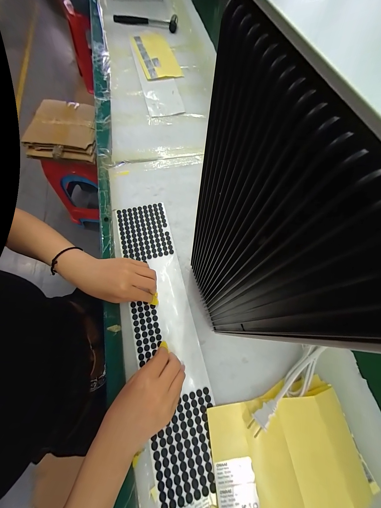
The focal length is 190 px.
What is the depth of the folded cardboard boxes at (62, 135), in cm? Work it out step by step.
Edge pixels: (21, 139), (95, 139)
Actual size ≈ 31.6 cm
Apparent size = 95 − 21 = 74 px
Depth = focal length × actual size / apparent size = 190 × 31.6 / 74 = 81.1 cm
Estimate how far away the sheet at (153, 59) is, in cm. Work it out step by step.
Edge pixels: (147, 33), (166, 78)
Actual size ≈ 17.3 cm
Apparent size = √((166 − 147)² + (78 − 33)²) = 49 px
Depth = focal length × actual size / apparent size = 190 × 17.3 / 49 = 67.1 cm
